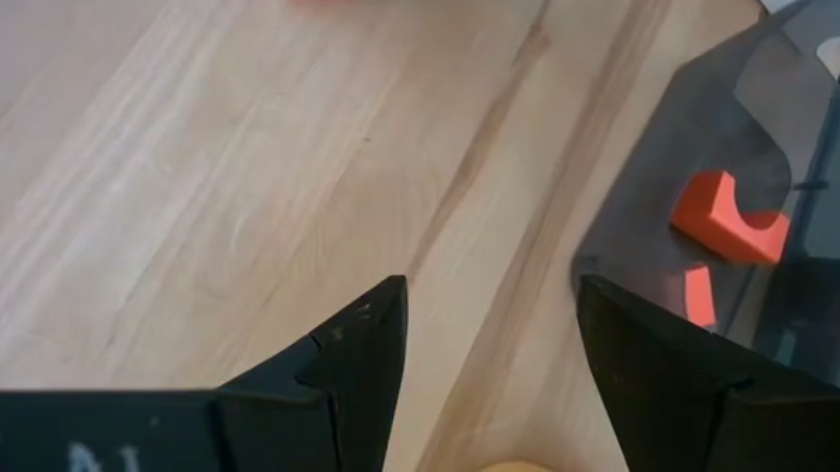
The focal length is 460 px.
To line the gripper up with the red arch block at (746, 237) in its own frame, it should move 14.8 centimeters to the right and 3.4 centimeters down.
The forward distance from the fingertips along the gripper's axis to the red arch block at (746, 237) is 12.8 centimeters.
